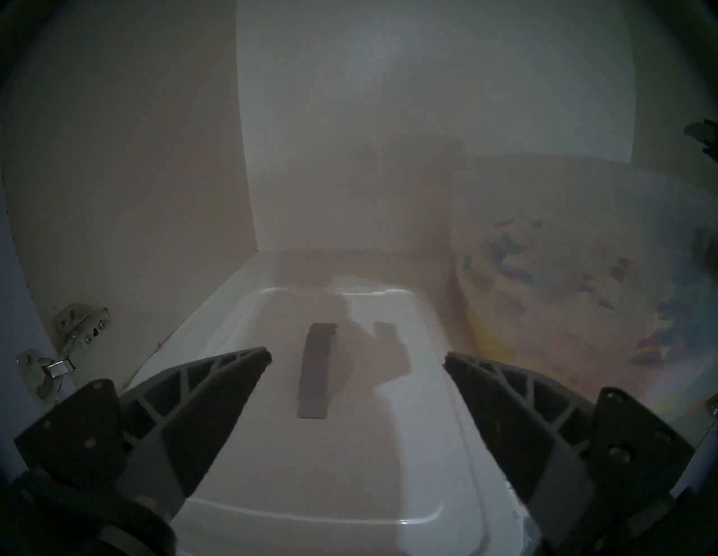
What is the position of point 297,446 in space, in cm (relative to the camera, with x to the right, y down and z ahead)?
(-4.9, 13.9, 21.0)

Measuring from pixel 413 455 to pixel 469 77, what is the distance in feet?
2.15

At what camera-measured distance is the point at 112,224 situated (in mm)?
255

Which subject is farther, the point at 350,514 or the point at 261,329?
the point at 261,329

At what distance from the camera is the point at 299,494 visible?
6.84 inches

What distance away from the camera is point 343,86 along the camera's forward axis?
20.43 inches

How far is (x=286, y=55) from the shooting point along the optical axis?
49.0 cm

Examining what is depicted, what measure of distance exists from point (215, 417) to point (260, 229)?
62.6 centimetres

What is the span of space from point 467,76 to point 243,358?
25.97 inches

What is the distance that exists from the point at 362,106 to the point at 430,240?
334mm

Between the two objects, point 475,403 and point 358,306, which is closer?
point 475,403

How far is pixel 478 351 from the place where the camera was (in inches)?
12.84

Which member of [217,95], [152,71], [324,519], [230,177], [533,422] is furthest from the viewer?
[230,177]

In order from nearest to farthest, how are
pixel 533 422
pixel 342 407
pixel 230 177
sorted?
pixel 533 422, pixel 342 407, pixel 230 177

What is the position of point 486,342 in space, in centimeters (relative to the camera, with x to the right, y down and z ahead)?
(15.0, 7.6, 30.6)

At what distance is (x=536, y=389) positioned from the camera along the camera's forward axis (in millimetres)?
73

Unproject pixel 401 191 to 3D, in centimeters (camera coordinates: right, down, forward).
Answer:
(10.1, -19.3, 60.8)

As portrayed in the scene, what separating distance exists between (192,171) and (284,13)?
38.5 centimetres

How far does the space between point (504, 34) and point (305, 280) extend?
65.5cm

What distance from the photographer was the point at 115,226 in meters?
0.26

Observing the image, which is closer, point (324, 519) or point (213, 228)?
point (324, 519)

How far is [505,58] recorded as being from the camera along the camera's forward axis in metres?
0.48

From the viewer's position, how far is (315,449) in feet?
0.68
